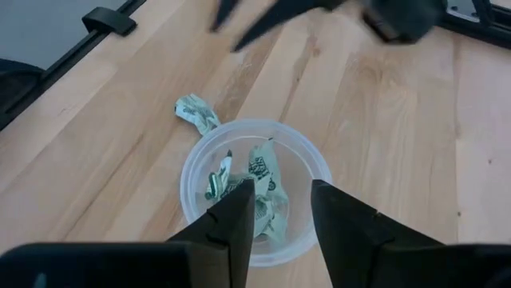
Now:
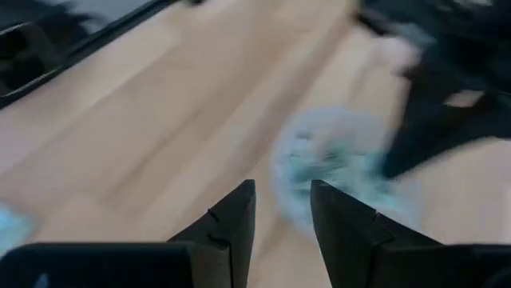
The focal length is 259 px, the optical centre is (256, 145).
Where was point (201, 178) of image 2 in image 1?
[148, 201]
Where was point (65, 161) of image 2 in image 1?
[13, 214]
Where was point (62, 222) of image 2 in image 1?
hidden
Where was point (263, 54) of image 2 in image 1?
[198, 68]
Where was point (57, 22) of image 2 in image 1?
out of view
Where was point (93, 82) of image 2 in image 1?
[32, 132]
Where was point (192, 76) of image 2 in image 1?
[129, 106]
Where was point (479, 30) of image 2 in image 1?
moved
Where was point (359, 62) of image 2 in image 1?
[295, 55]
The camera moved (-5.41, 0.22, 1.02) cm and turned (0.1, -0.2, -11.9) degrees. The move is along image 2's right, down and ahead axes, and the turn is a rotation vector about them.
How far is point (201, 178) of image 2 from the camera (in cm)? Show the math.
Same point in image 1: (148, 201)
Lens distortion: small
Corrected for the turn = (148, 201) rotated by (-0.1, 0.2, 11.9) degrees = (140, 178)
Disparity in x = 140 - 201 = -61 px
Pixels from centre = 140 - 256 = -116 px
Depth = (focal length * move right - pixels from centre * move ahead) / disparity = (259 * (-5.41) - (-116) * 1.02) / (-61) = (-1401.19 - (-118.32)) / (-61) = -1282.87 / (-61) = 21.0 cm
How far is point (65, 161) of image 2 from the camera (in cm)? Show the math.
Same point in image 1: (13, 214)
Lens distortion: small
Corrected for the turn = (13, 214) rotated by (-0.1, 0.2, 11.9) degrees = (6, 163)
Disparity in x = 6 - 65 = -59 px
Pixels from centre = 6 - 256 = -250 px
Depth = (focal length * move right - pixels from centre * move ahead) / disparity = (259 * (-5.41) - (-250) * 1.02) / (-59) = (-1401.19 - (-255)) / (-59) = -1146.19 / (-59) = 19.4 cm
